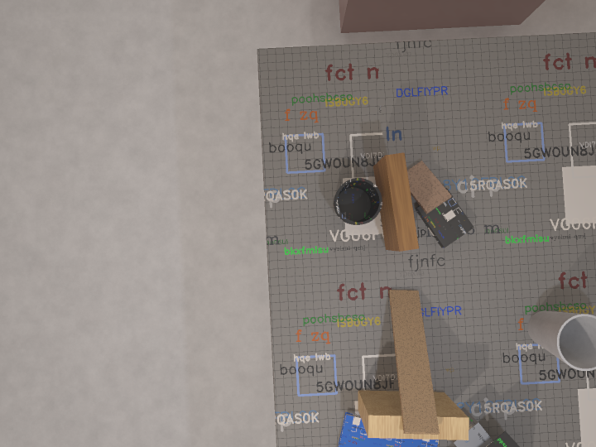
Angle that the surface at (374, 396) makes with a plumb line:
0°
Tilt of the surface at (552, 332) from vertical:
6°
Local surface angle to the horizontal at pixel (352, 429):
0°
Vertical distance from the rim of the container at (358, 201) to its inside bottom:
6.3 cm
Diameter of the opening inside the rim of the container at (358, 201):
6.2 cm
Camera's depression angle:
88°
